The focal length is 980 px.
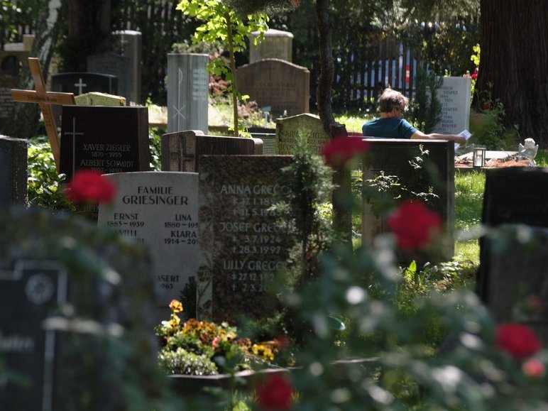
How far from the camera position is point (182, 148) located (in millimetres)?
8986

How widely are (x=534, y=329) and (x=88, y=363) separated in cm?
149

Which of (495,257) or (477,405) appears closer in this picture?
(477,405)

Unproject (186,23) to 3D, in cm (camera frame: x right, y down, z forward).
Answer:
(-229, -474, 2555)

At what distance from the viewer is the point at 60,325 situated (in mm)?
2529

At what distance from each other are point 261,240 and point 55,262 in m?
3.31

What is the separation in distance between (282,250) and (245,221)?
0.29 metres

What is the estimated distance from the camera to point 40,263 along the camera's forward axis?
278 cm

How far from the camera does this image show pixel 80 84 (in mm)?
15151

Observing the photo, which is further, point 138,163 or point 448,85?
point 448,85

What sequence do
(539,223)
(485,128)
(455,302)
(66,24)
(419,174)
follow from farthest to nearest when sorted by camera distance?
(66,24) > (485,128) > (419,174) > (539,223) > (455,302)

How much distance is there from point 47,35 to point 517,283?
14577 millimetres

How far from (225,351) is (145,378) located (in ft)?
8.47

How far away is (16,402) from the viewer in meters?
2.83

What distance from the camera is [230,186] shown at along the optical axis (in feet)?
19.9

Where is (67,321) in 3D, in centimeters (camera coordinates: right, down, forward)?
(-54, 31, 258)

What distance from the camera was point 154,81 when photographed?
25.2m

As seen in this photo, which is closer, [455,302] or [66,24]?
[455,302]

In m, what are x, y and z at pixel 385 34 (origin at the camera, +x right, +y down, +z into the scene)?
(3.12, -4.80, 27.54)

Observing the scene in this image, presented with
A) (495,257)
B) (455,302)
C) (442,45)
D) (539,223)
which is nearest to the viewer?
(455,302)

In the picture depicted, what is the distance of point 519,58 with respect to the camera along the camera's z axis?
695 inches

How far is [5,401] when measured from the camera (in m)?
2.81

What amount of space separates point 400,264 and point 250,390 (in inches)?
125
